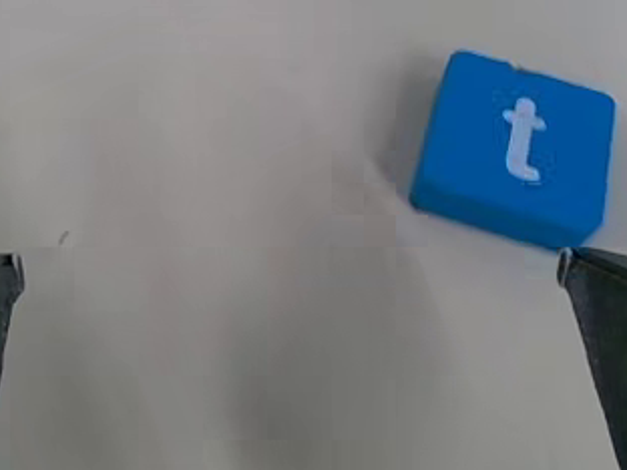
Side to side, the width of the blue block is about 3 centimeters.
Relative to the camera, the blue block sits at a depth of 14 centimeters.
